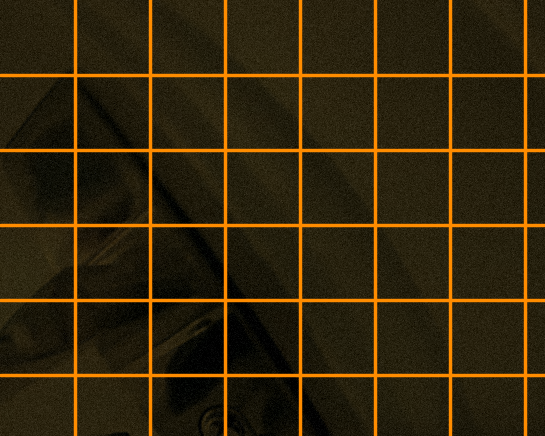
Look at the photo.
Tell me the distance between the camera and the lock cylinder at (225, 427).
10.2 cm
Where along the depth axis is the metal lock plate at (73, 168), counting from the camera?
12.5 cm
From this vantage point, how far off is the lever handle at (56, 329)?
6.0 cm
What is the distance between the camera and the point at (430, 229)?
8.3 cm
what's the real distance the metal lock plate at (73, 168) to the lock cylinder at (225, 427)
14.5 cm
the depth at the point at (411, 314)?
8.6 cm
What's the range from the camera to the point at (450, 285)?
8.2 cm
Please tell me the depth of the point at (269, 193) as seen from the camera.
9.4 cm
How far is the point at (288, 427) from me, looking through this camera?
10.2 cm
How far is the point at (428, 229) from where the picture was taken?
8.4 cm
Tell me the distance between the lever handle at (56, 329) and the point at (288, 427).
9.8 cm
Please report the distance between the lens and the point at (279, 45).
9.1 cm
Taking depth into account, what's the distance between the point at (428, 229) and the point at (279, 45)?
6.9 cm
